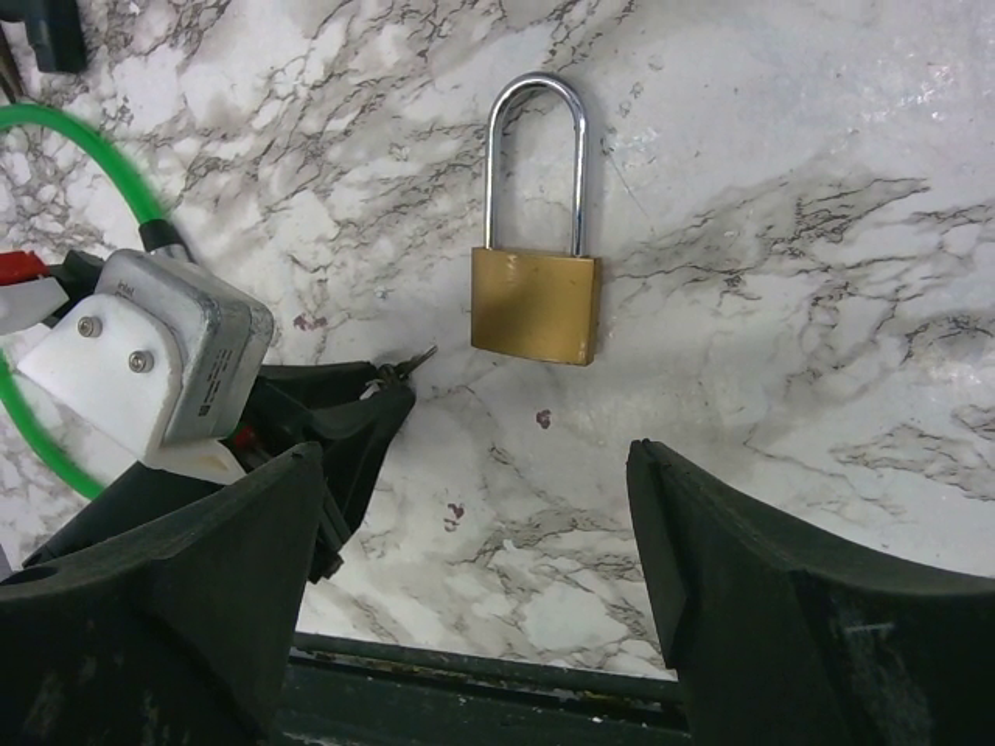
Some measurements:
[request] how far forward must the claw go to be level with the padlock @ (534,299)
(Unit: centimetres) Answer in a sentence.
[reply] Only counting the approach direction, the padlock @ (534,299) is forward of the fingertip plane by 10.8 cm.
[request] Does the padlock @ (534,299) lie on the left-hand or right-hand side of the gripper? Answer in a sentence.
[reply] Compared with the jaws, the padlock @ (534,299) is off to the right.
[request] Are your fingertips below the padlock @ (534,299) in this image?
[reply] Yes.
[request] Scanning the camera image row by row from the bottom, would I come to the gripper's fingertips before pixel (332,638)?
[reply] No.
